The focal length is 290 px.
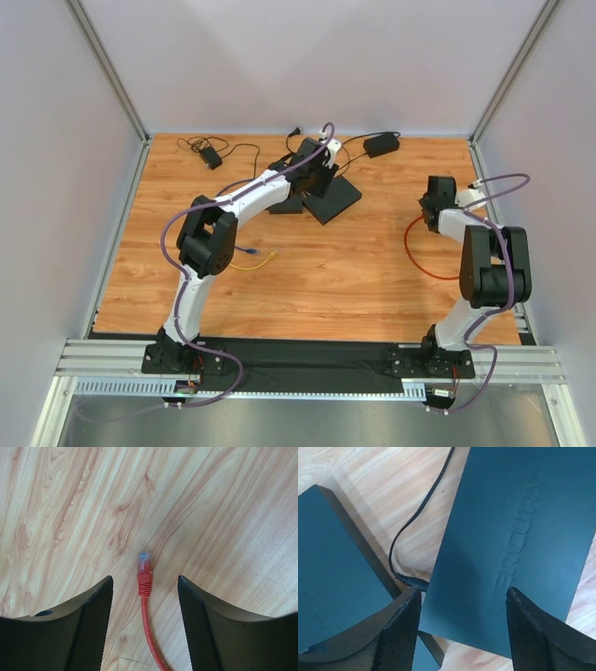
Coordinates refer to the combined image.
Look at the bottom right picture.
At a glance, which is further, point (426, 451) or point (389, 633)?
point (426, 451)

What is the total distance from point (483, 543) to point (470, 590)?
0.111ft

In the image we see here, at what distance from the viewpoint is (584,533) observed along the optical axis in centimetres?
19.3

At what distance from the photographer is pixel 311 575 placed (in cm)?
21.5

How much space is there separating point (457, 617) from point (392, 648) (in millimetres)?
117

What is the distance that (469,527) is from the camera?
200 millimetres

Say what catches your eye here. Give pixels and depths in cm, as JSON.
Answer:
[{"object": "flat black switch", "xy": [520, 530], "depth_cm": 19.7}]

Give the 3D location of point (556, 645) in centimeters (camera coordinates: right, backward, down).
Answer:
(2.9, -7.6, 2.3)

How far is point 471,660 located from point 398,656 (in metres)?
0.146

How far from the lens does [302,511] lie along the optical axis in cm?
21.2

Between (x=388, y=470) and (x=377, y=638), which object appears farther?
(x=388, y=470)

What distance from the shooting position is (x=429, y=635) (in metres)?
0.227

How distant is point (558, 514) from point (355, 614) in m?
0.158

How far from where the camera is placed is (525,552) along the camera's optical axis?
7.79 inches

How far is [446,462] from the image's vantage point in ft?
0.727

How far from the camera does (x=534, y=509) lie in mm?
195

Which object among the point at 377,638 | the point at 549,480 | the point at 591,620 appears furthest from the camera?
the point at 591,620

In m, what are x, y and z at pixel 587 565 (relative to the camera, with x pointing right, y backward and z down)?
(0.108, -0.218, 0.005)
